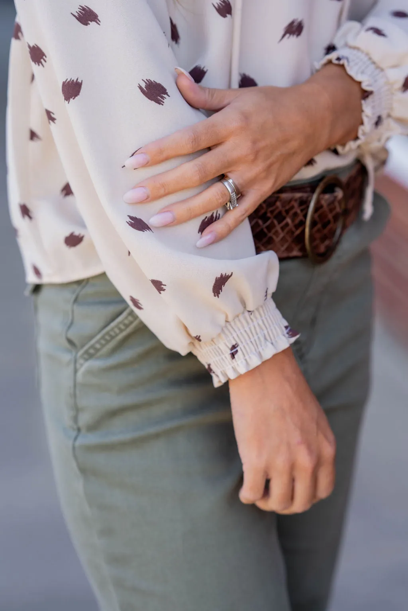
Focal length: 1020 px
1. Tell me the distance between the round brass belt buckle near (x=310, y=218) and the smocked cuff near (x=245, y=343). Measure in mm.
roughly 136 mm
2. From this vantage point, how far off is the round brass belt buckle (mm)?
roughly 833 mm
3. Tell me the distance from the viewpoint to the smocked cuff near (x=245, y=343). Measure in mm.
roughly 759 mm
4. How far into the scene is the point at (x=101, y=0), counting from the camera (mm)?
roughly 710 mm
